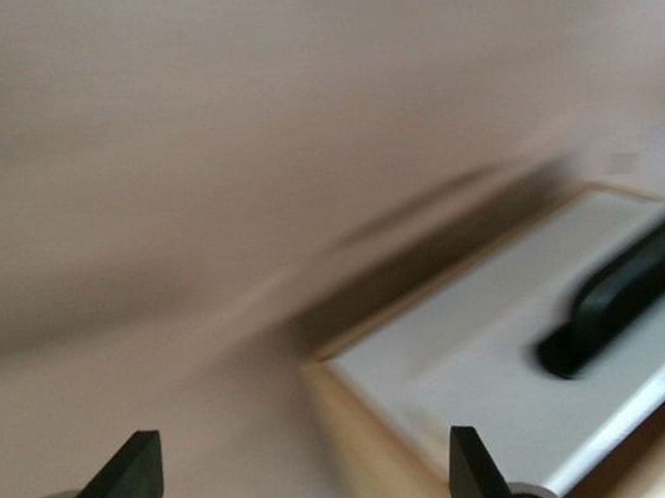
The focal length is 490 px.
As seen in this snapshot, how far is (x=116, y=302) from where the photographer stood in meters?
0.265

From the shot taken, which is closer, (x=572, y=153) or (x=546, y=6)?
(x=546, y=6)

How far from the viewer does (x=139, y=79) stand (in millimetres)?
230

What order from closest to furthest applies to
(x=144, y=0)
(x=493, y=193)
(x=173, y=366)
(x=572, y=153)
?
(x=144, y=0) < (x=173, y=366) < (x=493, y=193) < (x=572, y=153)

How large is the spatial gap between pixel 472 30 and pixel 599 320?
20.1cm

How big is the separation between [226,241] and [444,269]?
195 mm

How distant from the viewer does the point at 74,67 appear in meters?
0.215

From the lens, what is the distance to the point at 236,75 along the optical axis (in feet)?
0.830

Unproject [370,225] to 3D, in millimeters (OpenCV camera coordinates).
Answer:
(27, -17, 341)

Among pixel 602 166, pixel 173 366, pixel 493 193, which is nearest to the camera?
pixel 173 366

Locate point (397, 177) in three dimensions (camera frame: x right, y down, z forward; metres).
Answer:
(0.045, -0.049, 0.336)

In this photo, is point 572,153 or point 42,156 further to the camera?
point 572,153

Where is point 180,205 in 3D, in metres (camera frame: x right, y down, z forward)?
(-0.082, -0.024, 0.263)

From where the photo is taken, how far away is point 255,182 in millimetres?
282

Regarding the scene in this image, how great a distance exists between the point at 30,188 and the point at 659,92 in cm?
53.6

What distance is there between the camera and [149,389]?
29.7cm

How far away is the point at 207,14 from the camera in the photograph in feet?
0.771

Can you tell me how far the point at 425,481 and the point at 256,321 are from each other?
141 mm

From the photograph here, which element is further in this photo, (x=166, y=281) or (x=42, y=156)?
(x=166, y=281)

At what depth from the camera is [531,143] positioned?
397 millimetres

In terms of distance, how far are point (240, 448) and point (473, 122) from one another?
295 millimetres

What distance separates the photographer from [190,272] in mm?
282

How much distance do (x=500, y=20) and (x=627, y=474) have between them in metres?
0.291
